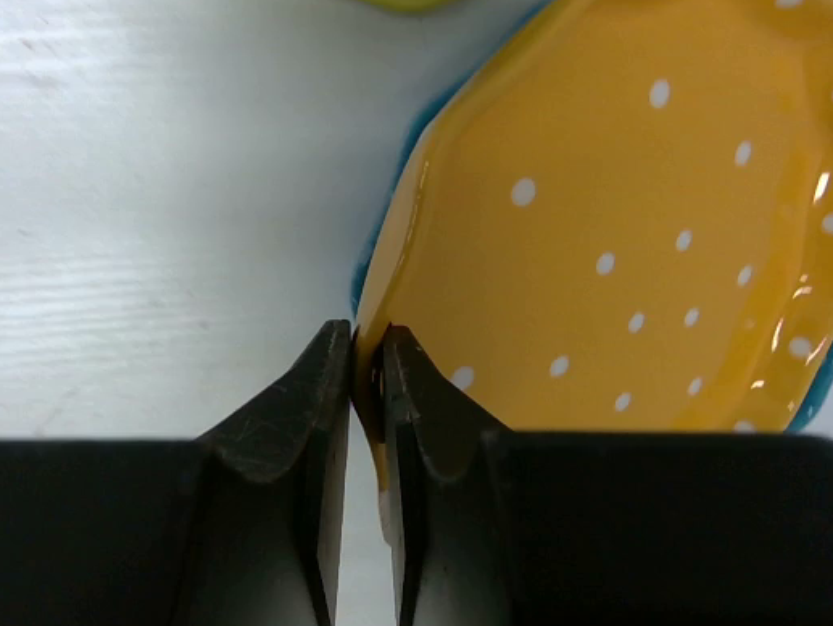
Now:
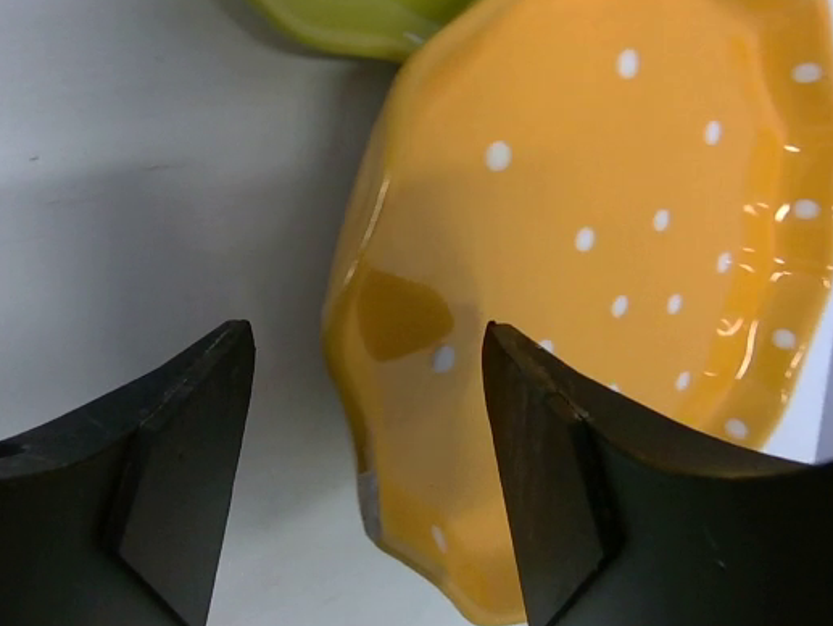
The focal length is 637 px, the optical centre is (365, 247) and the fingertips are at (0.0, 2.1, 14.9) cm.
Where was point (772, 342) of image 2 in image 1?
[788, 351]
